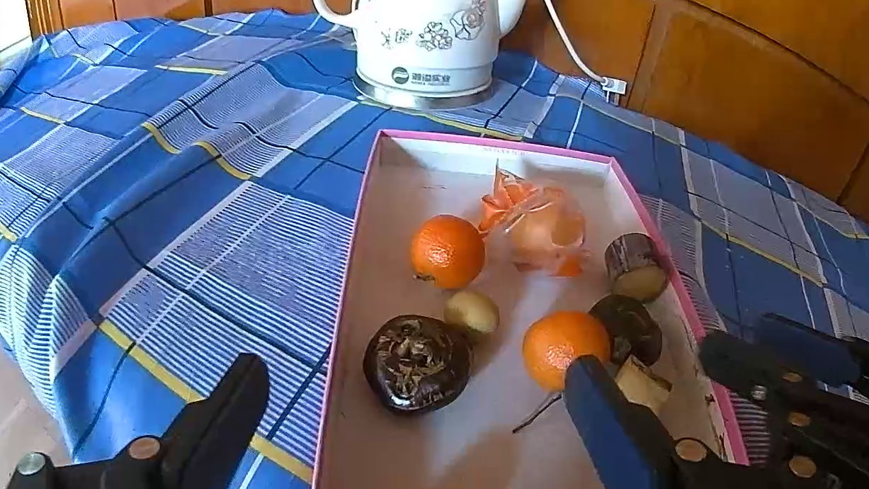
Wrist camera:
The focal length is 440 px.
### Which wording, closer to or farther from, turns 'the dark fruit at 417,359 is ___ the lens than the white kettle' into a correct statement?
closer to

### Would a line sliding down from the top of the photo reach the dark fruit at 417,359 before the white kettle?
no

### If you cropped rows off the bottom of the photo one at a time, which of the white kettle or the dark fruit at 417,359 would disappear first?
the dark fruit

